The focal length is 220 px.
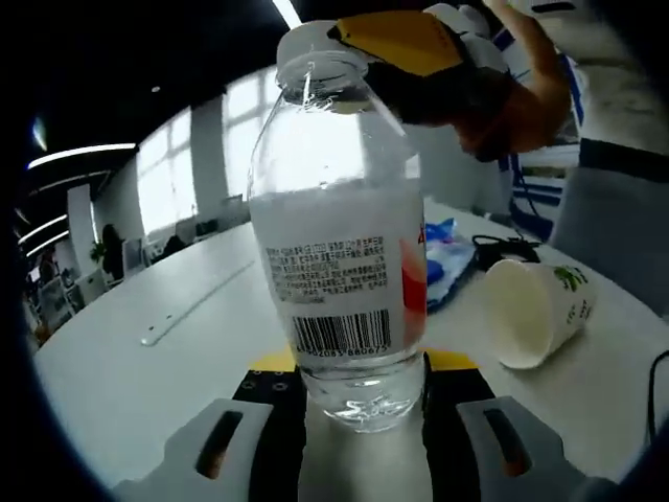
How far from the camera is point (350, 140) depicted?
4.8 cm

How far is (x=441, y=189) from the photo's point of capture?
2097mm

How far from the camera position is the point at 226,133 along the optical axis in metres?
2.171

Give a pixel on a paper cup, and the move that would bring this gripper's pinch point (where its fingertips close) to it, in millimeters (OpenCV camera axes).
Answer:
[538,309], offset (99, -23, -38)

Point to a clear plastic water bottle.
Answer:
(340, 261)

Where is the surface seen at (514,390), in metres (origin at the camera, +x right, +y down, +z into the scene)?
(0.095, 0.080, 0.090)

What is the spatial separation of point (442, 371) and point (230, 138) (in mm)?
3112

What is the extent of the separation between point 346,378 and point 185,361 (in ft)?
0.584

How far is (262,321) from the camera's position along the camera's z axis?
8.10 inches

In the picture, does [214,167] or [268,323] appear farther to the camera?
[214,167]

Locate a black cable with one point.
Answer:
(502, 249)

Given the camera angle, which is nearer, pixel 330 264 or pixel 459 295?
pixel 330 264

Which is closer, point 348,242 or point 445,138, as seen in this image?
point 348,242

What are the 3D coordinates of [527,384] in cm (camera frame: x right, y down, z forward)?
(10.6, 7.8, 8.9)

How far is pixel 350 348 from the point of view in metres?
0.064

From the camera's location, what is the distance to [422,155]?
201.4 cm

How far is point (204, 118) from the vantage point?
2079mm

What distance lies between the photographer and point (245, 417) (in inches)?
1.98

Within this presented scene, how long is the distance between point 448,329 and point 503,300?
0.057 meters

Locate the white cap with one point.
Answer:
(308, 47)

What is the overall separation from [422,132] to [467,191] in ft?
2.557

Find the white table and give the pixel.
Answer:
(136, 366)
